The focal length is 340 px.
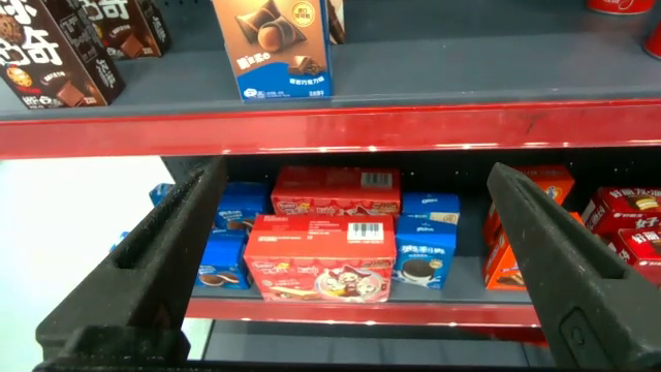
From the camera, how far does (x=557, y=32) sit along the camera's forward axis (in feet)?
1.260

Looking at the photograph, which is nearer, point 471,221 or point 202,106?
point 202,106

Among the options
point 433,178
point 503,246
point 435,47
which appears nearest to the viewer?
point 435,47

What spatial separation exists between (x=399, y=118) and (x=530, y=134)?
0.122 meters

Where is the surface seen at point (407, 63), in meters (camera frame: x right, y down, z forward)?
(0.082, -0.133, 0.358)

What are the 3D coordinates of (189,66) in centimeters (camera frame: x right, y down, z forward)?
(-16.8, -14.6, 40.1)

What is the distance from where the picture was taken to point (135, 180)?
2.912 feet

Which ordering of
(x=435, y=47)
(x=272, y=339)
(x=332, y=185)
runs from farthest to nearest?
1. (x=272, y=339)
2. (x=332, y=185)
3. (x=435, y=47)

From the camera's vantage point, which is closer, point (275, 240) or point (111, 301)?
point (111, 301)

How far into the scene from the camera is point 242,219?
2.199ft

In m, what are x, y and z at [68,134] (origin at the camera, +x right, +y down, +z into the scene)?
(-0.287, -0.060, 0.367)

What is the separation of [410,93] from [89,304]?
0.971 feet

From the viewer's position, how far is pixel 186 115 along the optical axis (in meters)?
0.336

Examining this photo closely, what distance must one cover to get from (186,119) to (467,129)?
27.1 centimetres

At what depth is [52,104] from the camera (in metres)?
0.367

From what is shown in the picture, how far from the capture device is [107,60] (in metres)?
0.360

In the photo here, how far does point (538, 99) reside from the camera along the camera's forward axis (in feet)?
0.984

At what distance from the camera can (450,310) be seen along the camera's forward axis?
59.9 cm

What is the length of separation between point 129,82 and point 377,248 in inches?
15.51

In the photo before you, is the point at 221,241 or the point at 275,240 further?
the point at 221,241

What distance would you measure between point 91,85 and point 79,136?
60 millimetres

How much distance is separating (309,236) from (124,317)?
0.474 meters

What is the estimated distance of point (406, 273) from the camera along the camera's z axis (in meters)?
0.603
